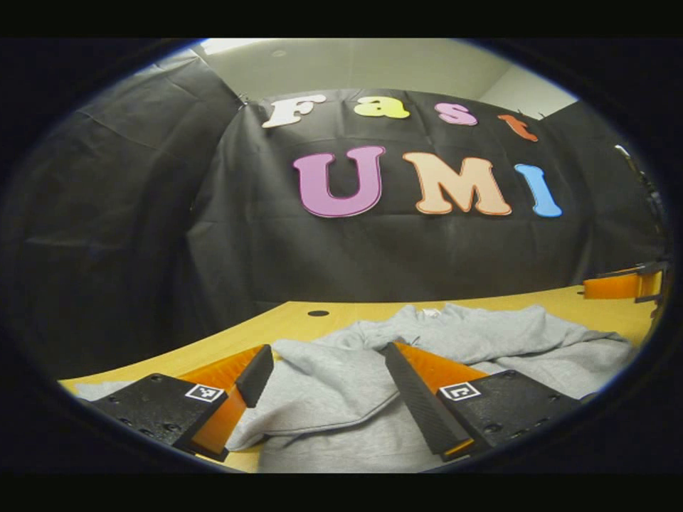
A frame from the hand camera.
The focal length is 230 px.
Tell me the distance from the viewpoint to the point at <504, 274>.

around 0.621 m

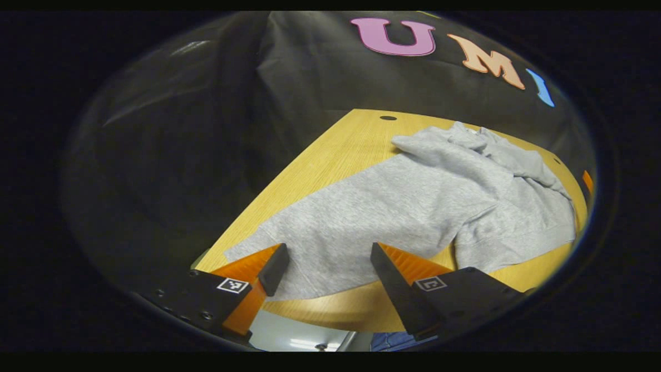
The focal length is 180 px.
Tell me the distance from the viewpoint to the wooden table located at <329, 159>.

around 0.293 m

